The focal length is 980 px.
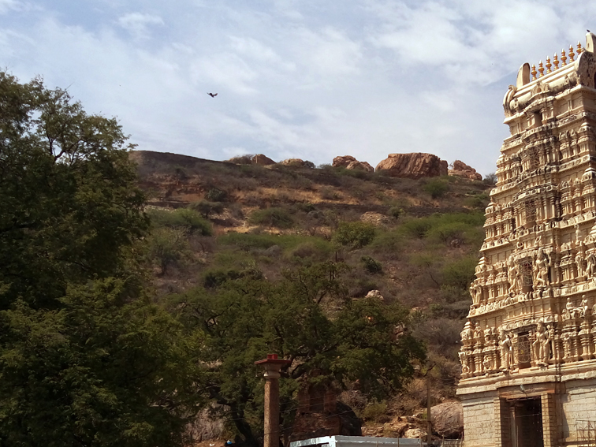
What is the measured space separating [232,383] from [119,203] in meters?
17.1

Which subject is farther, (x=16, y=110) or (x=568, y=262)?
(x=568, y=262)

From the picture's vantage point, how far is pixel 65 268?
18343mm

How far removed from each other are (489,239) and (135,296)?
15.0 metres

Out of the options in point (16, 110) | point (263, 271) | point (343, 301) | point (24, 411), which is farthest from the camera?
point (263, 271)

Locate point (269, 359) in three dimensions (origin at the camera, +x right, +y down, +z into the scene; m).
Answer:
(-0.63, 3.01, 21.53)

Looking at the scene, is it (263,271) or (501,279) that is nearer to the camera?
(501,279)

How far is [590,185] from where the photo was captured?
28.5 meters

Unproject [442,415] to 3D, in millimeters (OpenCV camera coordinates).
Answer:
(6092, 8075, 40571)

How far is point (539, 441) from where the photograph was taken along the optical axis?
30.0 m

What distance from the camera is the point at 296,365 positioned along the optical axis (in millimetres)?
38660

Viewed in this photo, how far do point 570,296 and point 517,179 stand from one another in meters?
4.87

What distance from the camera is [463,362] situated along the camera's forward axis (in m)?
30.6

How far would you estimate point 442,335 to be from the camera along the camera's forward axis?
172ft

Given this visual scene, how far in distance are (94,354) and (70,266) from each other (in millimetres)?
3263

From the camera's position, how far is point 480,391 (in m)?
29.4

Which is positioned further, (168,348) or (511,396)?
(511,396)

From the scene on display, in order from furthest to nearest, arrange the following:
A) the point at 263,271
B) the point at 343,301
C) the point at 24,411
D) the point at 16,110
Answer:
the point at 263,271 > the point at 343,301 > the point at 16,110 > the point at 24,411

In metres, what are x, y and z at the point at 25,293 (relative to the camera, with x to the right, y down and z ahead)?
(-4.75, 1.23, 17.44)

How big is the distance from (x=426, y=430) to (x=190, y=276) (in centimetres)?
3211

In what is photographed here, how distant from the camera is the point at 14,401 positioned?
595 inches

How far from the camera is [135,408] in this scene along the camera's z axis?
16033 mm

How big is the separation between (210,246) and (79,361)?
2547 inches
